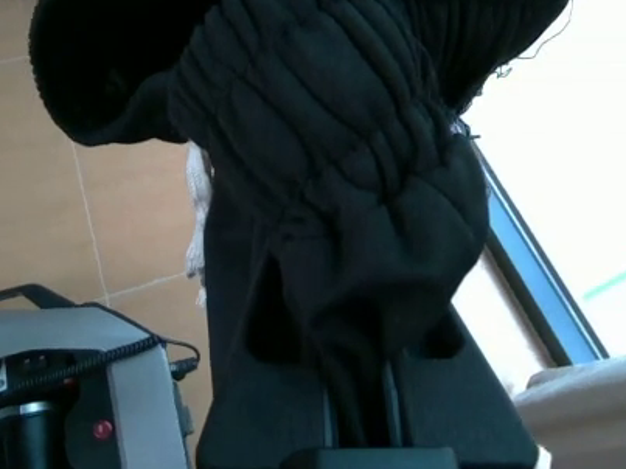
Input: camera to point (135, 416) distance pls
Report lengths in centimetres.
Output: Point (135, 416) sits about 85.0 cm away.
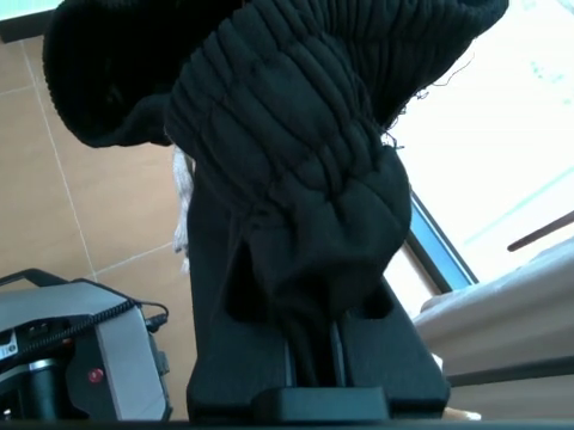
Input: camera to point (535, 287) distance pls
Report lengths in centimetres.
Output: Point (535, 287) sits about 67.6 cm away.
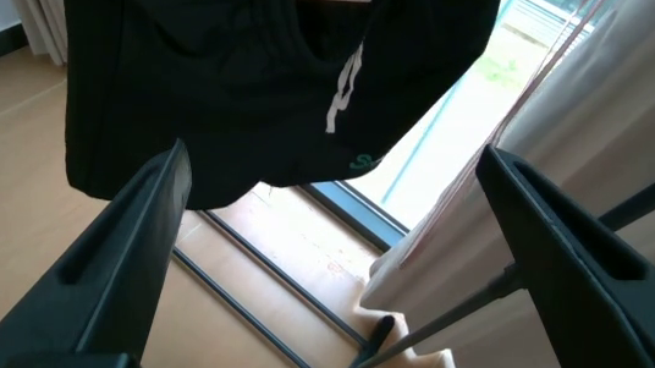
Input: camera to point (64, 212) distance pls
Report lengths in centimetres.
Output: Point (64, 212) sits about 112.1 cm away.
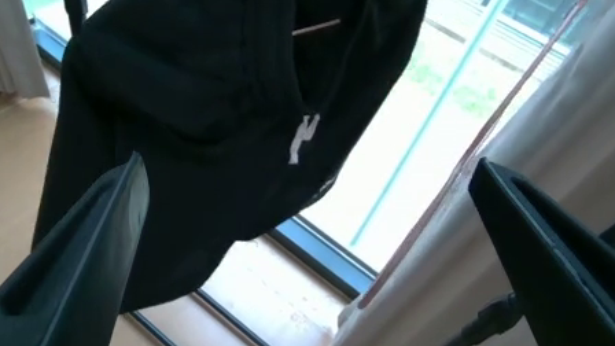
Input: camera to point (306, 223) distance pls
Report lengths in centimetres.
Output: Point (306, 223) sits about 143.7 cm away.
